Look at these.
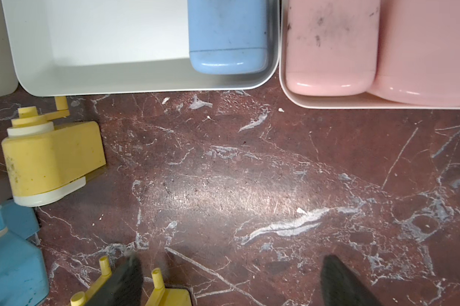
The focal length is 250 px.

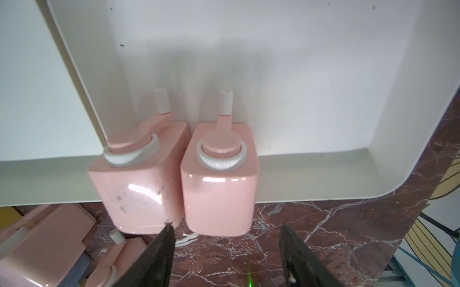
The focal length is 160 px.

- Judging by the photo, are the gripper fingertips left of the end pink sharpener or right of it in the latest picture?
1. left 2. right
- 2
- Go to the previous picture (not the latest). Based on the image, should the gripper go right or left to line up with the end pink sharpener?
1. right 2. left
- 1
